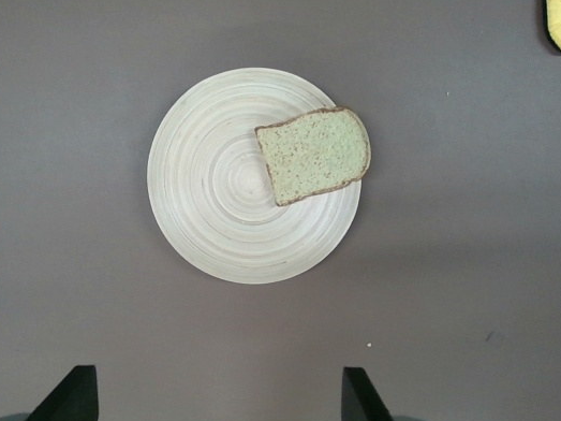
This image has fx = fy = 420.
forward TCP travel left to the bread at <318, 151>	16.3 inches
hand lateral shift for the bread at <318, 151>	Right: 4.2 inches
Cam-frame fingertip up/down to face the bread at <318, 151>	Up
